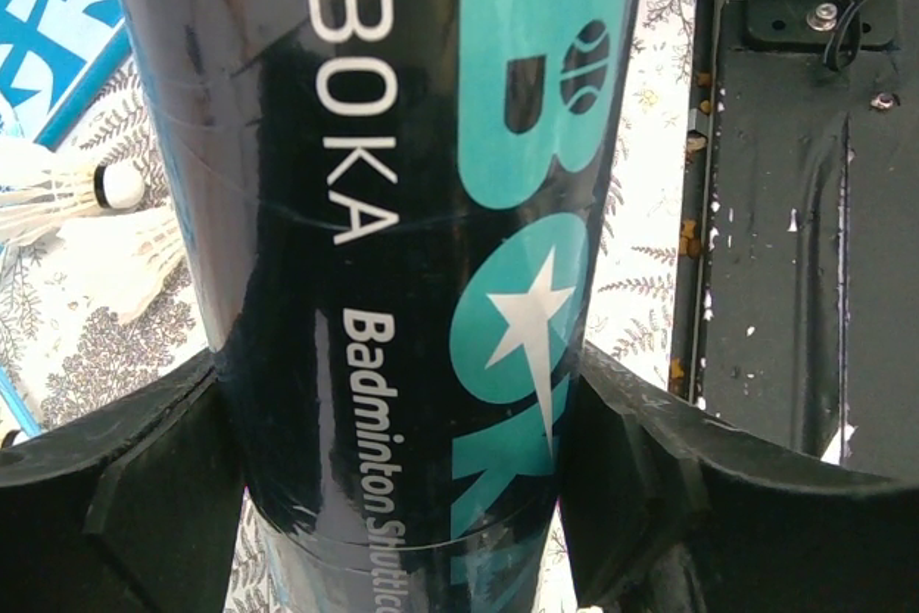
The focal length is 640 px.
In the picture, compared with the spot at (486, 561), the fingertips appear higher.
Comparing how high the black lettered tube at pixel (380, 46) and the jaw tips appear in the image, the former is higher.
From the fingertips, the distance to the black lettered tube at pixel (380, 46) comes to 9.6 centimetres.
